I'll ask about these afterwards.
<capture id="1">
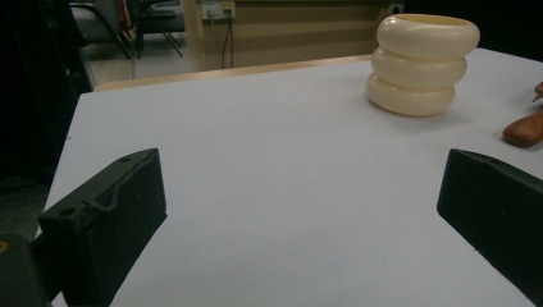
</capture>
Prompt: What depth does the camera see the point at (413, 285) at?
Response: 15.3 centimeters

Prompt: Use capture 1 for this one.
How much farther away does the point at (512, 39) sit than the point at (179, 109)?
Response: 39.4 centimeters

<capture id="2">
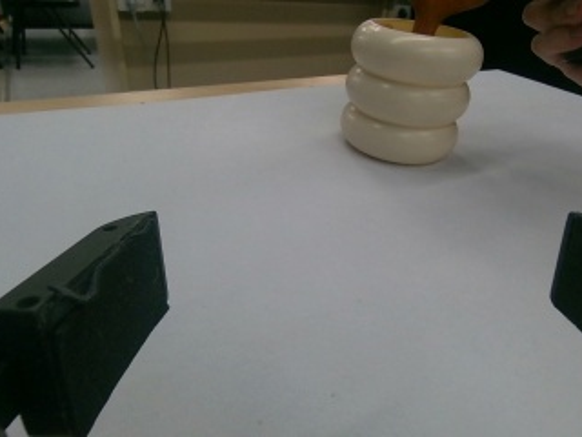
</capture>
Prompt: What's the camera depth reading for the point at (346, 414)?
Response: 14.9 centimeters

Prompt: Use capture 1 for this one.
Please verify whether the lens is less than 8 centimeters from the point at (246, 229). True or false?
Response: False

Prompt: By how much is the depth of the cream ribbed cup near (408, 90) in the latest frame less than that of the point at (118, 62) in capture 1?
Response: 258.0 centimeters

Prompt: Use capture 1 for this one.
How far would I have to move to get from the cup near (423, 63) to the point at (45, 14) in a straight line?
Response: 118.0 centimeters

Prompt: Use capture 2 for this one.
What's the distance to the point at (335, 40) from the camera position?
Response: 167.0 centimeters

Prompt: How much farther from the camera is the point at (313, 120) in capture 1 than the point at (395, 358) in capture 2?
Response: 14.4 centimeters

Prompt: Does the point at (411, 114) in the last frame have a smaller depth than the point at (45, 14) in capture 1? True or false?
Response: True

